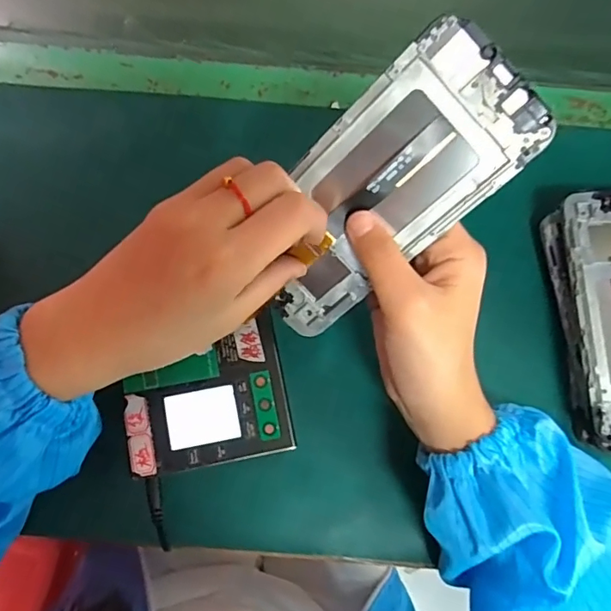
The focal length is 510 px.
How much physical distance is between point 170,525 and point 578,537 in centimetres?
21.5

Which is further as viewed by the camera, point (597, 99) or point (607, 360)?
point (597, 99)

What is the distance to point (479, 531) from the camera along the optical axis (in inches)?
9.82

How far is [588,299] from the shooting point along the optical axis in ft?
1.098

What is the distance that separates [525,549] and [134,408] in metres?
0.219

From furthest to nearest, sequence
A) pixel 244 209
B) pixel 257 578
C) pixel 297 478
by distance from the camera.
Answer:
pixel 257 578
pixel 297 478
pixel 244 209

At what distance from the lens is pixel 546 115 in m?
0.232

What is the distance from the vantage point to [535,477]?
26.2 centimetres

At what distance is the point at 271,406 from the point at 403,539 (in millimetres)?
118

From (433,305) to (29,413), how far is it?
0.194 metres

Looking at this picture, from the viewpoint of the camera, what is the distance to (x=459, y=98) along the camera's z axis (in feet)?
0.777

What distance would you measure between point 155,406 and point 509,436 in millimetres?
193

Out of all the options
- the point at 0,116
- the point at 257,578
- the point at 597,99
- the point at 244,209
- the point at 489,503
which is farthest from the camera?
the point at 257,578

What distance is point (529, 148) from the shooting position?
23.8 cm

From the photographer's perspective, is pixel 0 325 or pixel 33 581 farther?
pixel 33 581

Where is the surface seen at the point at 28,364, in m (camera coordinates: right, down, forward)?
(-0.125, 0.027, 0.217)

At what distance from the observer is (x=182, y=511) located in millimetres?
298

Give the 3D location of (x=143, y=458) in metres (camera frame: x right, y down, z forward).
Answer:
(-0.094, 0.088, 0.282)

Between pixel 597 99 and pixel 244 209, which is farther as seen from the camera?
pixel 597 99

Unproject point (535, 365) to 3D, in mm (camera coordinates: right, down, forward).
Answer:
(154, 41, 356)

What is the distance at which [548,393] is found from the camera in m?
0.347

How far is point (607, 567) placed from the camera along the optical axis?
262mm

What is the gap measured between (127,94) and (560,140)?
1.061 feet
